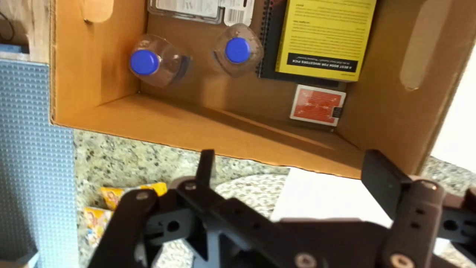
Prompt: I need the width of the bottle.
Response: 0.080 m

Prompt: What is the true length of the red card pack, not its size in pixels?
Response: 0.094 m

Prompt: What's the depth to the yellow book?
Response: 0.457 m

Prompt: Would you mind estimating how wide the red card pack is?
Response: 0.066 m

